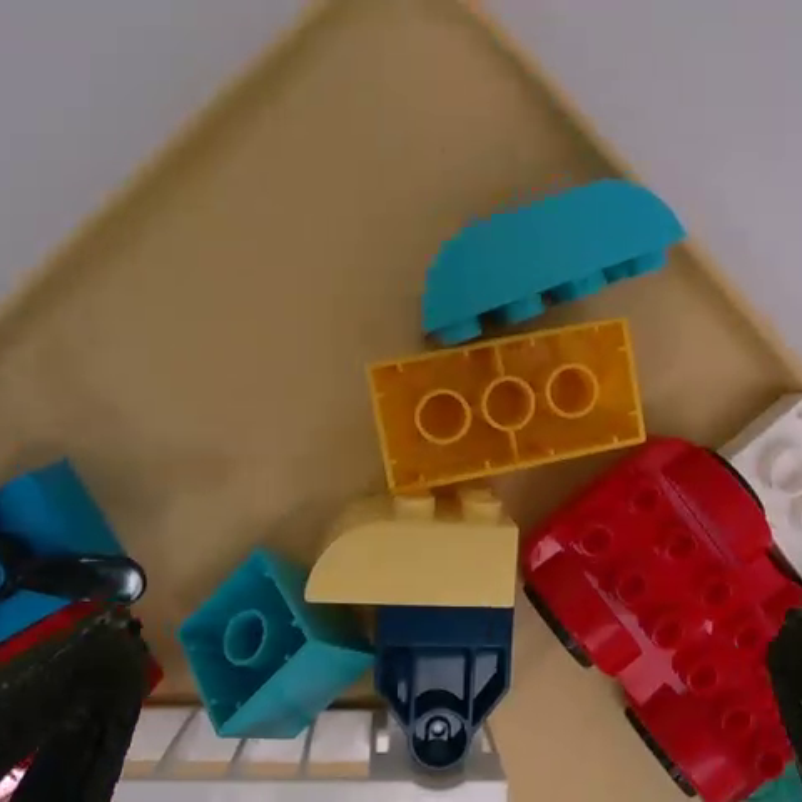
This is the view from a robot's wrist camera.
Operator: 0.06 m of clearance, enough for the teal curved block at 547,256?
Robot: Yes
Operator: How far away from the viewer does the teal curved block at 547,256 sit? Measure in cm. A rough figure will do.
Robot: 15
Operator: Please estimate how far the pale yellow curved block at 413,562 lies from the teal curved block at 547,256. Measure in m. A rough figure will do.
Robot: 0.08
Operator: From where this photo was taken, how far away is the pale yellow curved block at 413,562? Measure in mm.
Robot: 153
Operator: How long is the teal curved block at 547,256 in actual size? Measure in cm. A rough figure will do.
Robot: 6
